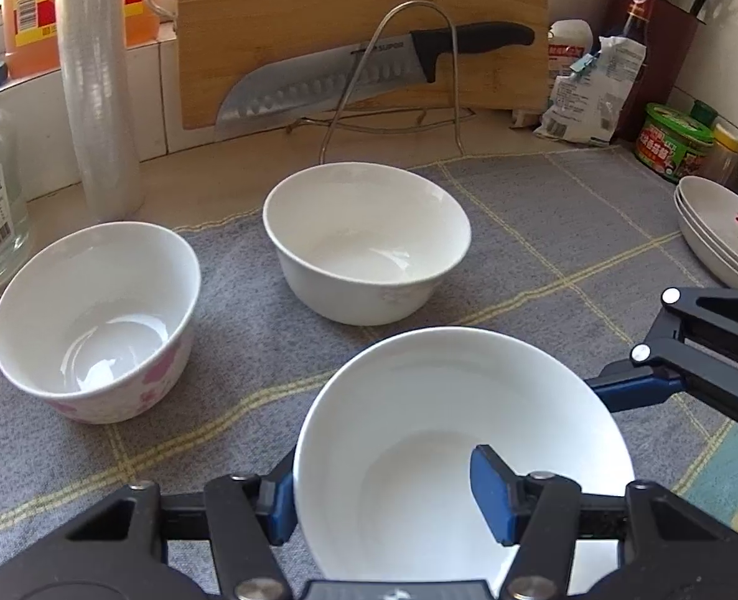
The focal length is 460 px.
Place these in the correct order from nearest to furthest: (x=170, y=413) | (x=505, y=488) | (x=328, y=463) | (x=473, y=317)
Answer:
(x=505, y=488), (x=328, y=463), (x=170, y=413), (x=473, y=317)

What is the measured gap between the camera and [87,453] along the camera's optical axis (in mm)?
179

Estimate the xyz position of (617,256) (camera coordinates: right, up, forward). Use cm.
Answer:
(20.6, 4.0, 34.8)

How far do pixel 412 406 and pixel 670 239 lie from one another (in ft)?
1.236

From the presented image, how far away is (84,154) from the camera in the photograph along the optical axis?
26.8 centimetres

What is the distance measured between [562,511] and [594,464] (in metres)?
0.071

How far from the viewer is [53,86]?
0.276 m

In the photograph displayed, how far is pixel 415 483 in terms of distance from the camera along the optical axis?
6.05 inches

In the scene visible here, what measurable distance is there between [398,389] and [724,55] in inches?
27.75

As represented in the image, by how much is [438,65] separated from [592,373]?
0.277 meters

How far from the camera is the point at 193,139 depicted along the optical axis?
38.6cm

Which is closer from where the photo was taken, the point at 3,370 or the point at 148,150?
the point at 3,370

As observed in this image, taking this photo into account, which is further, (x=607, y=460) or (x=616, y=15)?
(x=616, y=15)

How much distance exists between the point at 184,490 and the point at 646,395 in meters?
0.188

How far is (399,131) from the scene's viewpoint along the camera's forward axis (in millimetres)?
442

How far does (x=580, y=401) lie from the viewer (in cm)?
14.9

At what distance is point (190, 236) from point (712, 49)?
72.5 centimetres

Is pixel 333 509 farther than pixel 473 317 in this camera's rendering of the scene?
No

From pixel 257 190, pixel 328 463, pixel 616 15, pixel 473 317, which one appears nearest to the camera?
pixel 328 463

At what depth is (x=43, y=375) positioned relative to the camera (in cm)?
18.3

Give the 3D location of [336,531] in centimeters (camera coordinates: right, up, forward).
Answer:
(-1.0, -6.6, 12.2)

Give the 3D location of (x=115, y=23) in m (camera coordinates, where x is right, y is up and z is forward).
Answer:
(-0.162, 0.180, 0.224)

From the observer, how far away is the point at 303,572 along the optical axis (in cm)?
15.9
